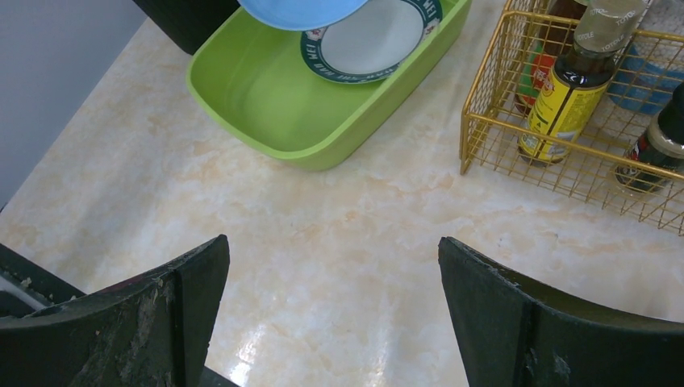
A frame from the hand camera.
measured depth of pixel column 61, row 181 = 56.9 cm
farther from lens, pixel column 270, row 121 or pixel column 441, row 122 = pixel column 270, row 121
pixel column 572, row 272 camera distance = 31.6 cm
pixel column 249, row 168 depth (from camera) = 47.1 cm
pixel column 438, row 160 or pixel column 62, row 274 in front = pixel column 438, row 160
